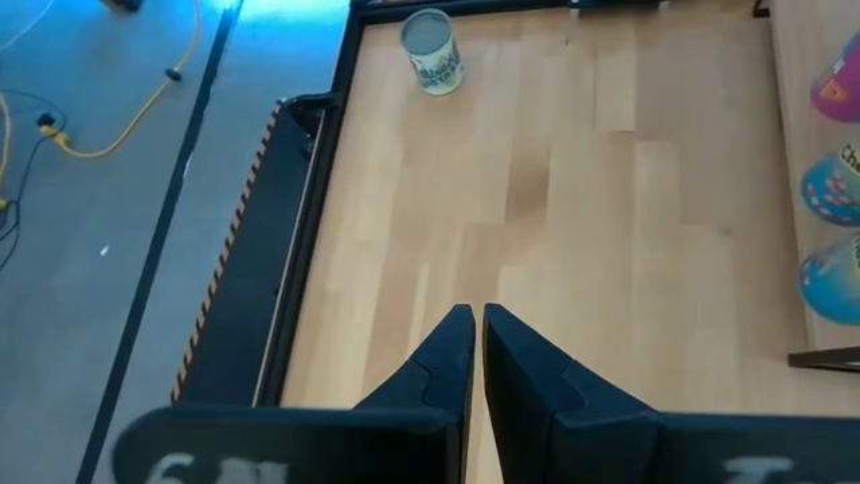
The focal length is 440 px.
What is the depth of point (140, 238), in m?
1.801
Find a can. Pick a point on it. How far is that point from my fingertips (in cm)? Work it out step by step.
Where the fingertips would meet: pixel (473, 322), depth ≈ 11.0 cm
Can: pixel (427, 42), depth ≈ 51.9 cm
Forward = object depth − fingertip depth = 51.9 − 11.0 = 40.9 cm
Right of the fingertips ≈ -1.7 cm
Down from the fingertips ≈ -26.3 cm
Distance = √(forward² + right² + down²) = √(40.9² + (-1.7)² + (-26.3)²) = 48.7 cm
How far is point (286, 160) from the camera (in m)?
1.688
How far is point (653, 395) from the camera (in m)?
0.415
